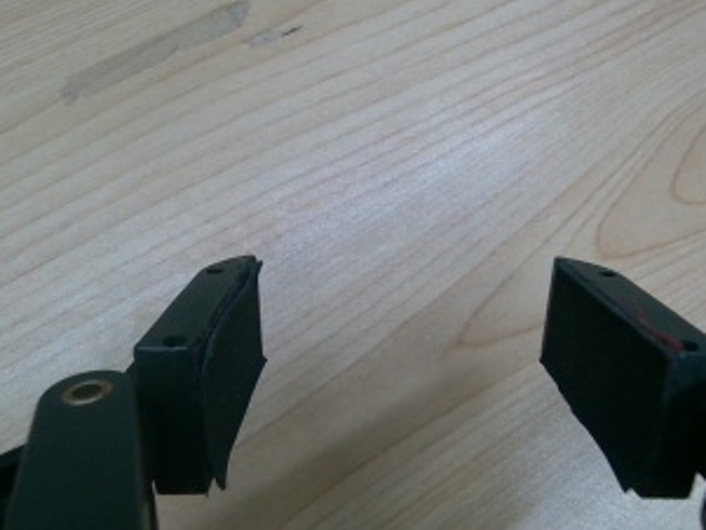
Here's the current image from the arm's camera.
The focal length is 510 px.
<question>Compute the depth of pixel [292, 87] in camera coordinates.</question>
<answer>I'd estimate 15.1 cm.</answer>
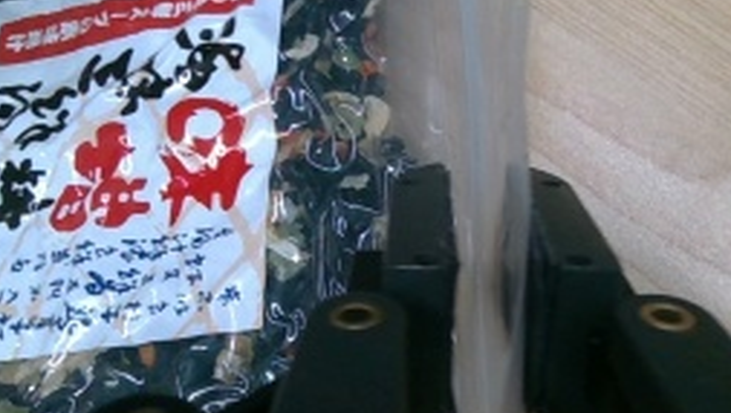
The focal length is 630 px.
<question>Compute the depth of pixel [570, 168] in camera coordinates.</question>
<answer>I'd estimate 13.8 cm.</answer>
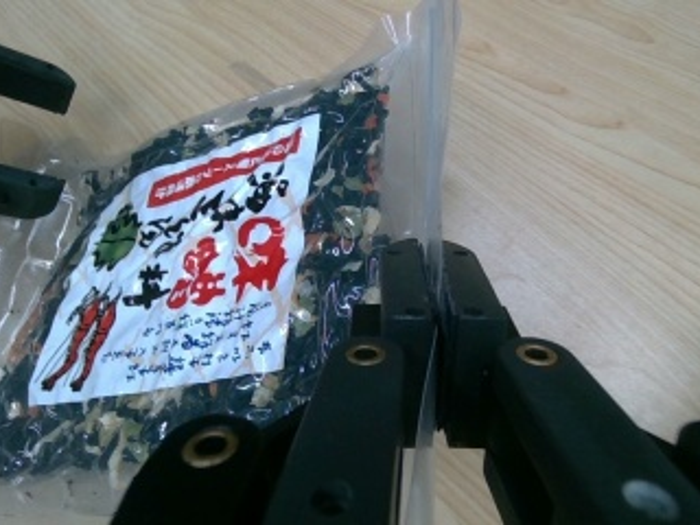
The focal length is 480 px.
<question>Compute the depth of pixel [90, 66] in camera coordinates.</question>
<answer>I'd estimate 30.6 cm.</answer>
